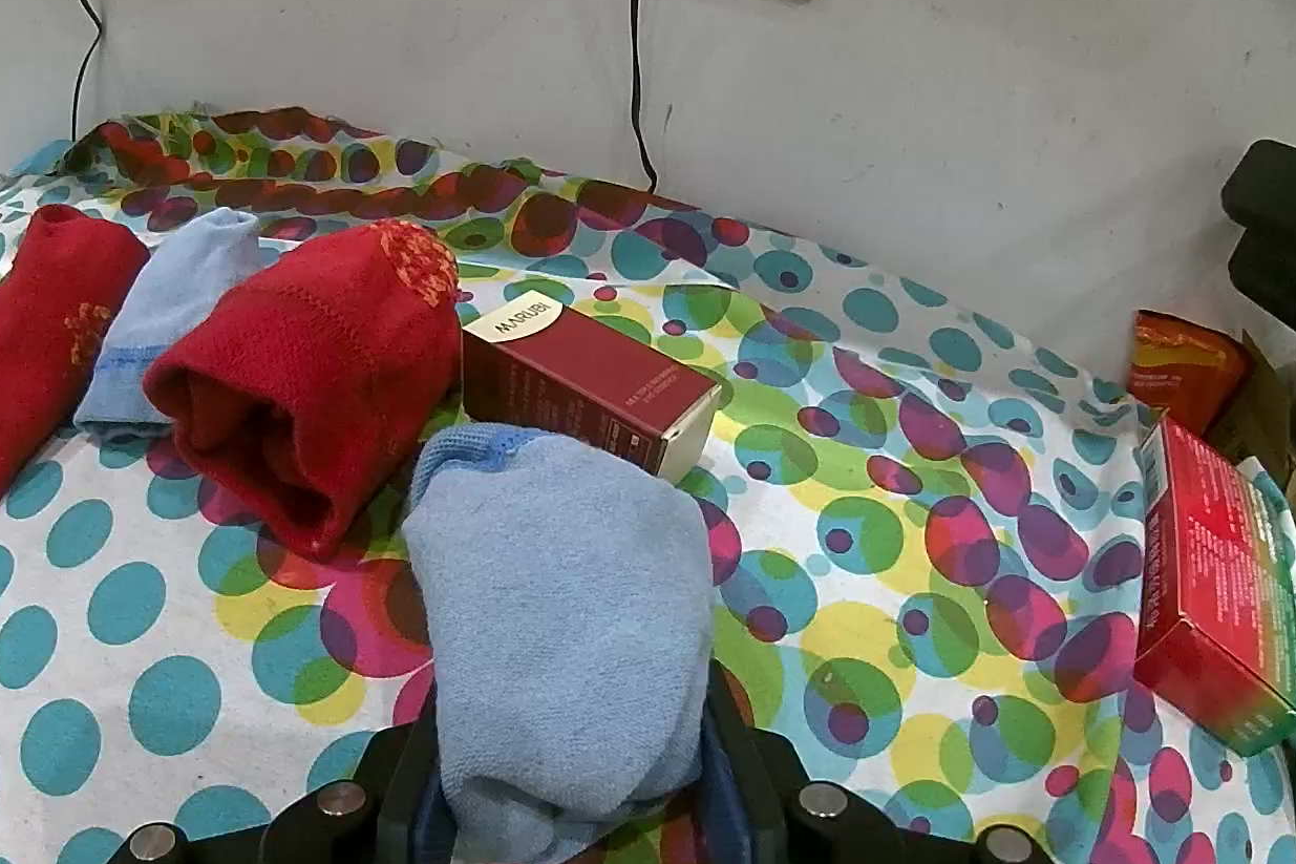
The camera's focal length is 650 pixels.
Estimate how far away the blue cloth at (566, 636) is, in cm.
10.4
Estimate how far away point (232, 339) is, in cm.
11.4
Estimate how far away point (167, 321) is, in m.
0.15
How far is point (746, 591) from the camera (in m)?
0.15
